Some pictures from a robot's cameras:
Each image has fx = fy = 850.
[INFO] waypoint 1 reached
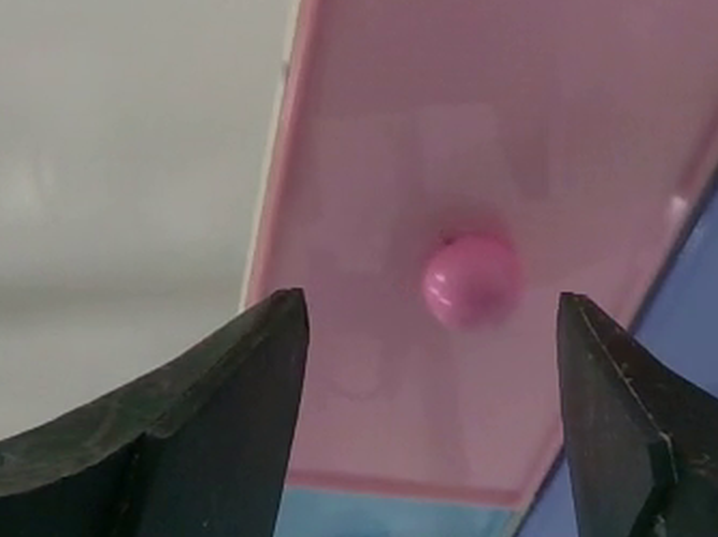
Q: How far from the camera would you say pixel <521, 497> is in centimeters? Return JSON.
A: {"result_cm": 21.1}
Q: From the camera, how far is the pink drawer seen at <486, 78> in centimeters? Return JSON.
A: {"result_cm": 13.7}
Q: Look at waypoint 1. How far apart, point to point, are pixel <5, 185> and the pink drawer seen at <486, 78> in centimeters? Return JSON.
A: {"result_cm": 56.9}
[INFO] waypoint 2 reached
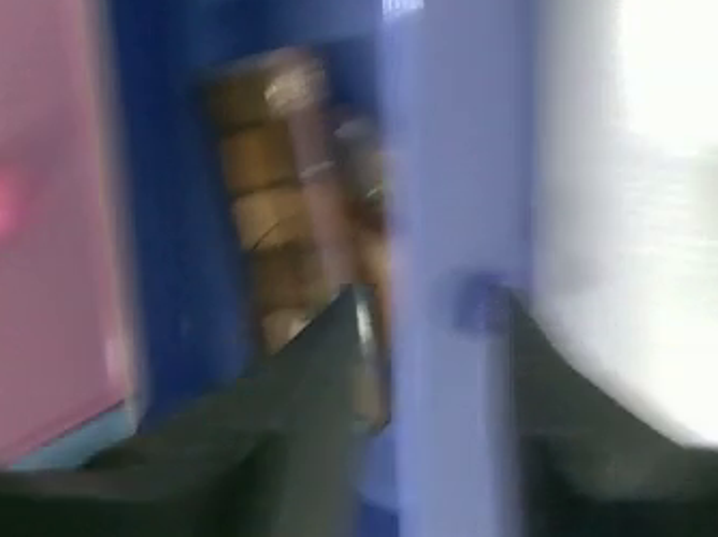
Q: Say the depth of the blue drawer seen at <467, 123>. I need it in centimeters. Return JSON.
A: {"result_cm": 21.6}
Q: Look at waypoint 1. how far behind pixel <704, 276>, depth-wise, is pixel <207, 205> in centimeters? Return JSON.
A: {"result_cm": 48.0}
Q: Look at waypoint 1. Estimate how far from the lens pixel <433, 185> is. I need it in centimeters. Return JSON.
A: {"result_cm": 15.2}
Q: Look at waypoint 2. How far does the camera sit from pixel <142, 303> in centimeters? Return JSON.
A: {"result_cm": 32.6}
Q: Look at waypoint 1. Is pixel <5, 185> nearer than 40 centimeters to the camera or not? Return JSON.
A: {"result": false}
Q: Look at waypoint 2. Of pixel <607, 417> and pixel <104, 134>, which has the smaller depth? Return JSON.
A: {"result": "pixel <607, 417>"}
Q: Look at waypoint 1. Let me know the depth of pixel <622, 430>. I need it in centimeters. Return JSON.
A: {"result_cm": 8.8}
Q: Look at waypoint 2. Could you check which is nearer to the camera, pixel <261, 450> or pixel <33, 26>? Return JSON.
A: {"result": "pixel <261, 450>"}
